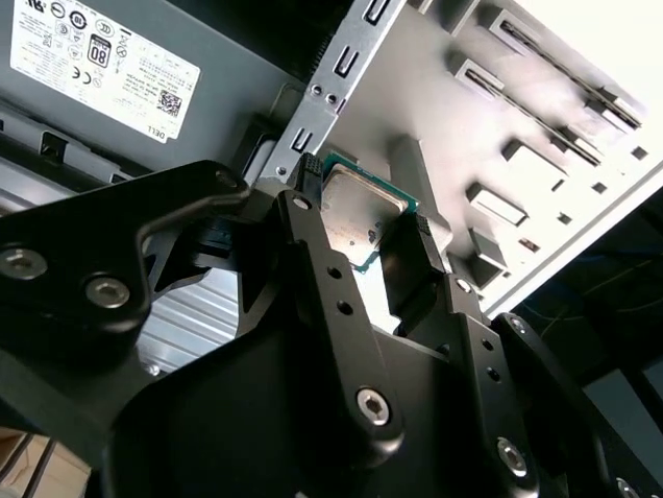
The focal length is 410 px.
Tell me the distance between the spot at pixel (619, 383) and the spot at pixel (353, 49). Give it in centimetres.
Close to 194.7 centimetres.
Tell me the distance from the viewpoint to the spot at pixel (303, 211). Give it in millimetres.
The depth is 110 millimetres.
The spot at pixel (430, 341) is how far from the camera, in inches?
I'd estimate 4.3 inches.
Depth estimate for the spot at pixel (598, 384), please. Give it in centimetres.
168.9 centimetres or so.
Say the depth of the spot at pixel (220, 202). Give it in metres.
Maybe 0.101 metres.
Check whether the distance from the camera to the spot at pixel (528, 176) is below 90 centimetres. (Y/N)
Y
